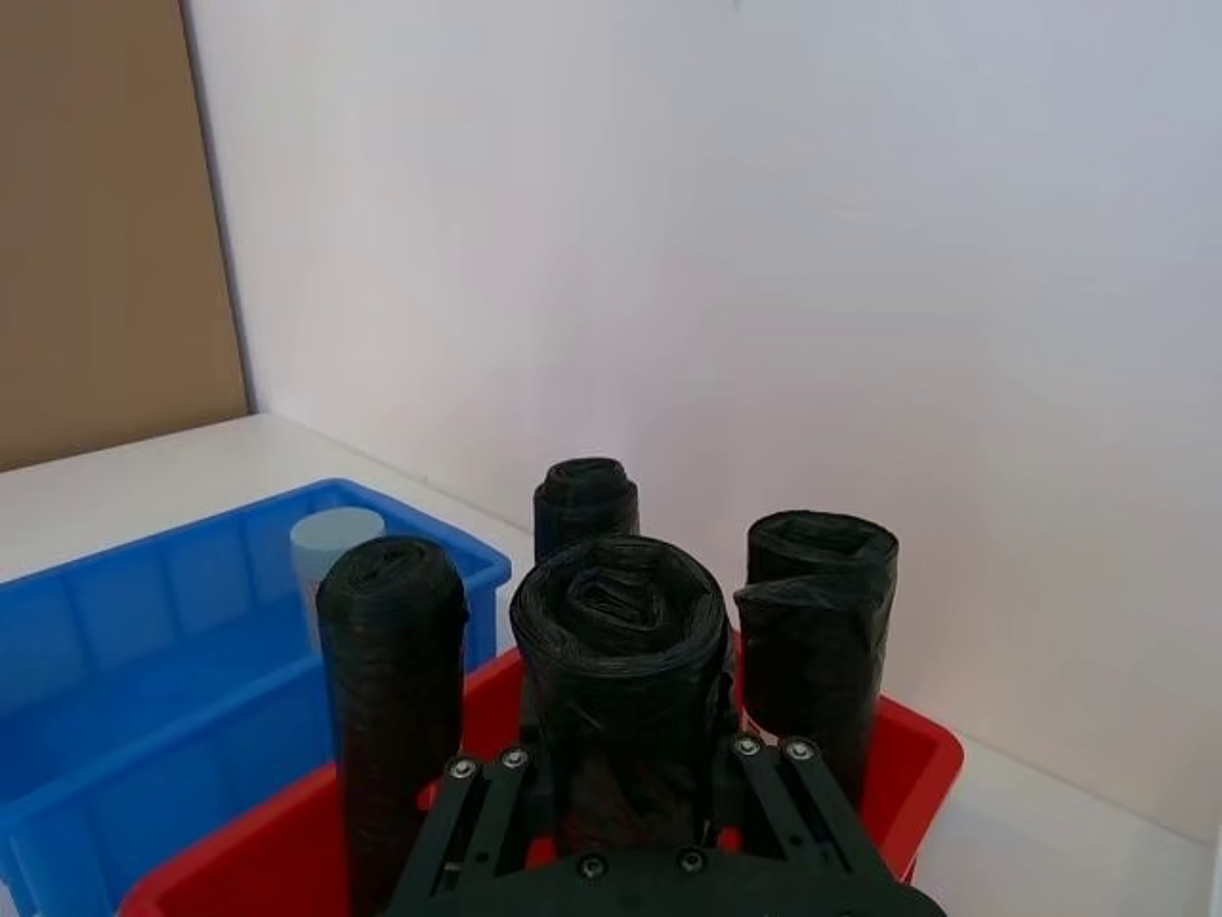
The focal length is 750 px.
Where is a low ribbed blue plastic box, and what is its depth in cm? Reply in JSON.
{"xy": [163, 692], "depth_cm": 40.4}
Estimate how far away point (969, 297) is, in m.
0.327
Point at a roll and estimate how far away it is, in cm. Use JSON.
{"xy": [392, 602], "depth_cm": 20.5}
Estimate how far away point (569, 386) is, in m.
0.508
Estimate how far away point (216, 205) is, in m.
0.758
